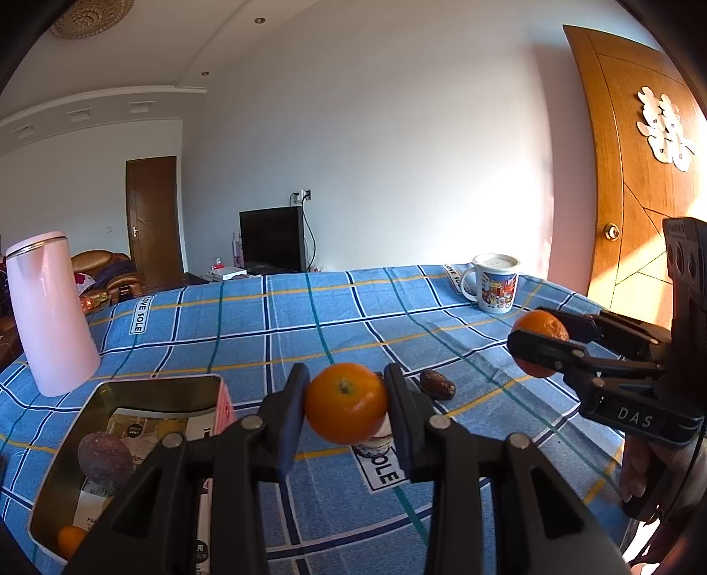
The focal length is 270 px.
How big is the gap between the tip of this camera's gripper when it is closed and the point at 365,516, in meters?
0.107

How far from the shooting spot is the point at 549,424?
18.4 centimetres

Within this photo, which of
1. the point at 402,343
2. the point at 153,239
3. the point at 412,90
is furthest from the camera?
the point at 153,239

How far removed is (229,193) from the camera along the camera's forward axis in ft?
8.023

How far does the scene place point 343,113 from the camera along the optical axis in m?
1.355

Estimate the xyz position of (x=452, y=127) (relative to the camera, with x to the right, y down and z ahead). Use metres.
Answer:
(0.503, -0.826, 1.003)

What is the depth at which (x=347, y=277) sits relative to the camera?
49.7 cm

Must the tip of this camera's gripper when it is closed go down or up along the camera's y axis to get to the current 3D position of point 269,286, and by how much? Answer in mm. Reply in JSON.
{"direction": "up", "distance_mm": 63}

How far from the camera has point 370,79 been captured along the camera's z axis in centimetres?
115.7

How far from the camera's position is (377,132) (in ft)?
4.150

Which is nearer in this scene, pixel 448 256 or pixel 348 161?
pixel 448 256

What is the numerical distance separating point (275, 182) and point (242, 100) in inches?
44.56

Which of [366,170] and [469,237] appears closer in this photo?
[469,237]

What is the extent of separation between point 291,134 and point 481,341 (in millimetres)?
1937

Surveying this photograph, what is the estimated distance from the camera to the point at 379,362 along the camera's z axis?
1.062ft

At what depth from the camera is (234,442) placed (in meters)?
0.067

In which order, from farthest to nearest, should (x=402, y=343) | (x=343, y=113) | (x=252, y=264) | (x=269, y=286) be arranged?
1. (x=252, y=264)
2. (x=343, y=113)
3. (x=269, y=286)
4. (x=402, y=343)

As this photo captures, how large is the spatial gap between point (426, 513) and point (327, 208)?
1.700 meters

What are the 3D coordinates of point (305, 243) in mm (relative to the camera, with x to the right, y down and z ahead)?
(-275, -406, 1824)

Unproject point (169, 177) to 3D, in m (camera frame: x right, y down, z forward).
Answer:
(-2.790, -1.982, 3.259)

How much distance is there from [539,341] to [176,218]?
4.661 meters

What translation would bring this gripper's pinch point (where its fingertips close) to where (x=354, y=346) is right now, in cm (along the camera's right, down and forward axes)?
(1.2, 2.4, 23.1)

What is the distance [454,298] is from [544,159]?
35.53 inches

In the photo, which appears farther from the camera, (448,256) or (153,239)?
(153,239)

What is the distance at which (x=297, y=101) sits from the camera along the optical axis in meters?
1.548

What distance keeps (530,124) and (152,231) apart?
4572 millimetres

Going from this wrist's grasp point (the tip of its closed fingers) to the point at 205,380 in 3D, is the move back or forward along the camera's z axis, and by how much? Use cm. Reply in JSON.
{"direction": "forward", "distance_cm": 8.4}
